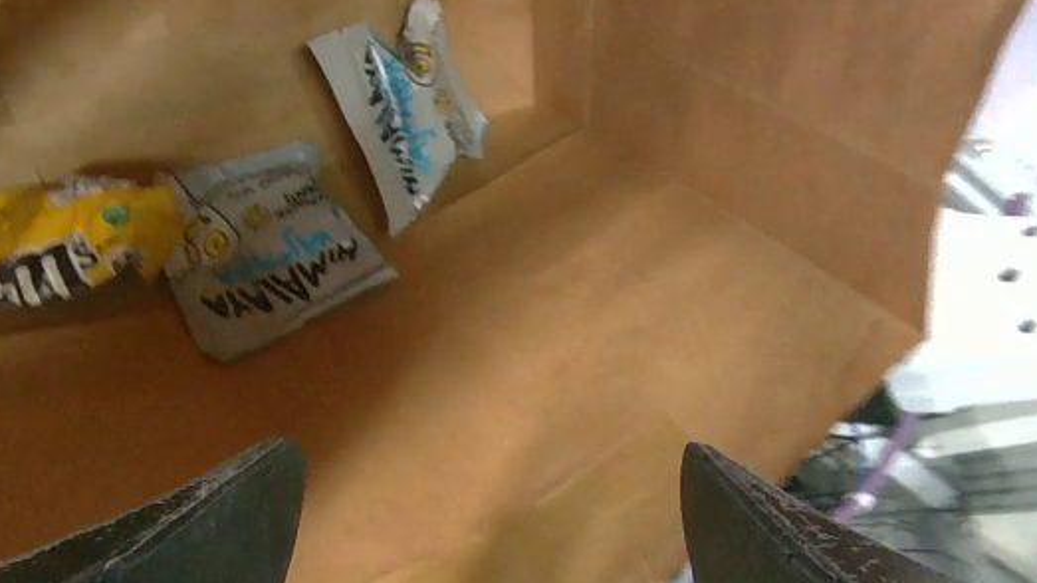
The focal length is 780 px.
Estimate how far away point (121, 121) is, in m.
0.342
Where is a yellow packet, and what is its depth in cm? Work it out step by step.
Position in the image: (22, 246)
Edge pixels: (22, 191), (43, 302)
Apparent size = sqrt((43 - 22)**2 + (302 - 191)**2) = 113 px
Physical size ~ 4.8 cm
Distance = focal length * physical size / apparent size = 780 * 4.8 / 113 = 33.1 cm
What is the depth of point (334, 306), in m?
0.347
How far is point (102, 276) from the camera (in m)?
0.326
